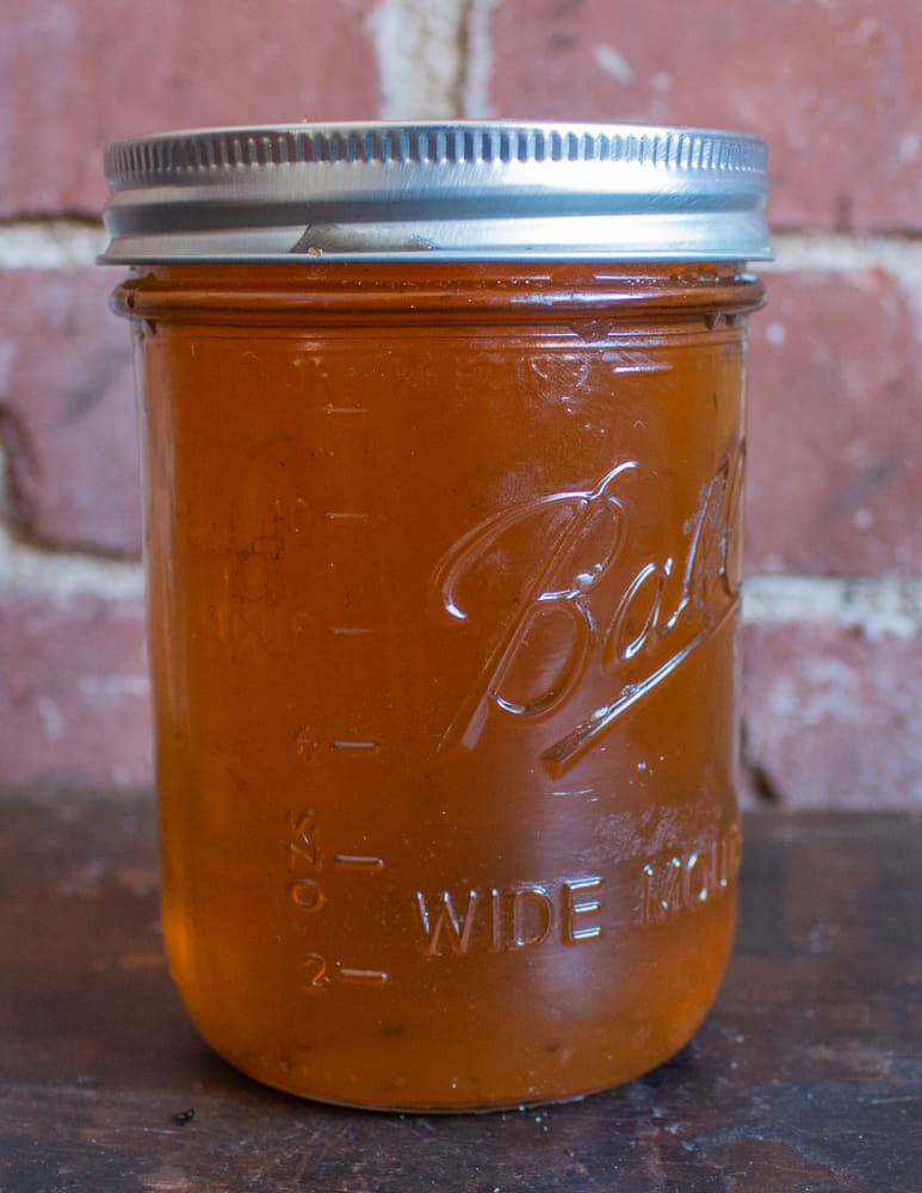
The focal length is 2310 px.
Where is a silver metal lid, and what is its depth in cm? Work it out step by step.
Position in the image: (435, 193)
Endpoints: (111, 198), (765, 189)
Size in the image = sqrt((765 - 111)^2 + (198 - 189)^2) = 654 px
Actual size: about 8.3 cm
Depth = focal length * actual size / size in the image = 2310 * 8.3 / 654 = 29.3 cm
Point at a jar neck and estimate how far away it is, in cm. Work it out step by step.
Position in the image: (438, 290)
Endpoints: (113, 295), (762, 290)
Size in the image = sqrt((762 - 113)^2 + (295 - 290)^2) = 649 px
Actual size: about 8.4 cm
Depth = focal length * actual size / size in the image = 2310 * 8.4 / 649 = 29.9 cm
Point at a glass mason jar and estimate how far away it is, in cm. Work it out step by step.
Position in the image: (441, 589)
Endpoints: (434, 131), (456, 1105)
Size in the image = sqrt((456 - 434)^2 + (1105 - 131)^2) = 974 px
Actual size: about 13.0 cm
Depth = focal length * actual size / size in the image = 2310 * 13.0 / 974 = 30.8 cm
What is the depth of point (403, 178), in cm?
28.9
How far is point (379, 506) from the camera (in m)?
0.299
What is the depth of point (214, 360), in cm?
30.7
